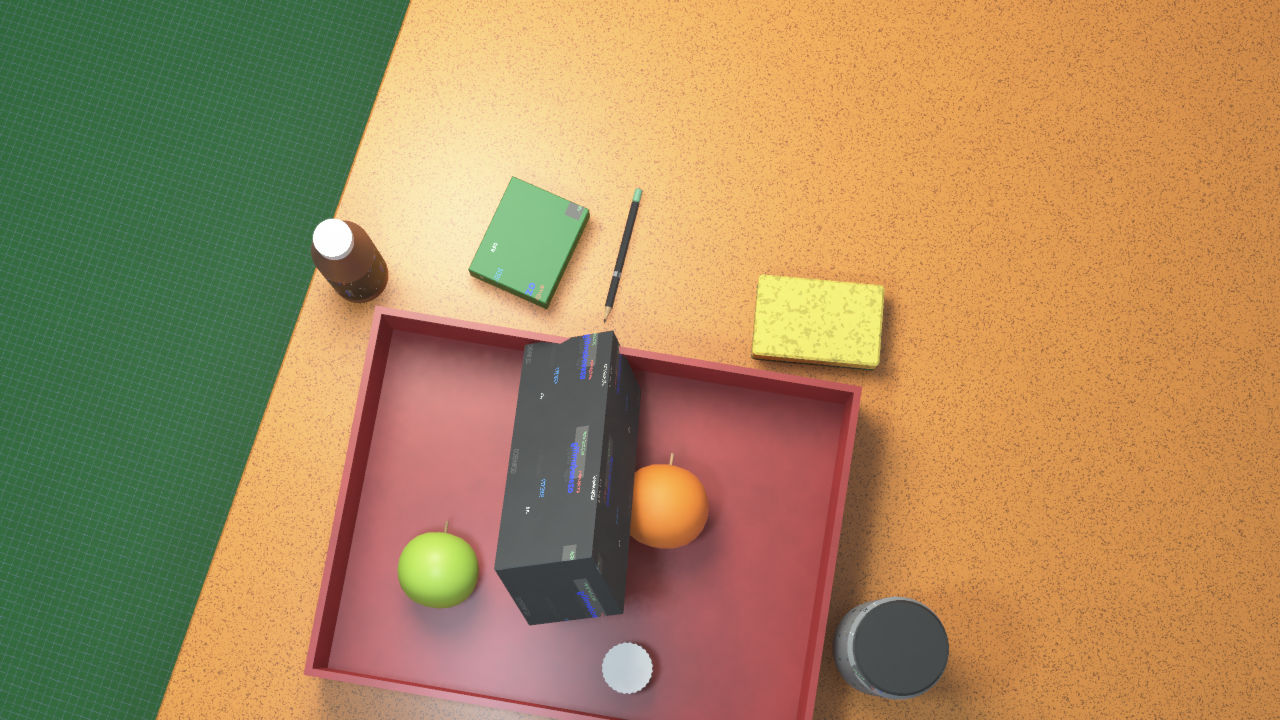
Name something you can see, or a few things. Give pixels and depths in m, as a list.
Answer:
- box (570,481): 1.368 m

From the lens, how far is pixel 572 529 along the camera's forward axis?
4.383 feet

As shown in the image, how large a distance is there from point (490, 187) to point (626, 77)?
0.153 metres

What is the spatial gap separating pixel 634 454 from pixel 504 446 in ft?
0.417

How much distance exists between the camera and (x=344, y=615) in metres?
1.506

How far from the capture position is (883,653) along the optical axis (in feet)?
4.495

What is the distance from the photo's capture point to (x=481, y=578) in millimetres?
1511

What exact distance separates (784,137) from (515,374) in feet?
1.021

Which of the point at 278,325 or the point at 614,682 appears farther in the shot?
the point at 278,325

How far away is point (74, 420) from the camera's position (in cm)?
232.5

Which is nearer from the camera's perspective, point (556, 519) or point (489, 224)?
point (556, 519)

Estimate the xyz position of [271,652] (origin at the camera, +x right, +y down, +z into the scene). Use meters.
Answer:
(-0.305, 0.242, 1.504)

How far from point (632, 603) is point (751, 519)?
0.399 ft

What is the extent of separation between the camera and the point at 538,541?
1.338 metres

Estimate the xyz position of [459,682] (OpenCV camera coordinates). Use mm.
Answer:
(-149, 266, 1498)

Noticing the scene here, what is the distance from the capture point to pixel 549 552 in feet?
4.357

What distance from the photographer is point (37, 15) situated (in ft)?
7.914

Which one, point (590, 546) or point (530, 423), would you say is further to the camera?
point (530, 423)
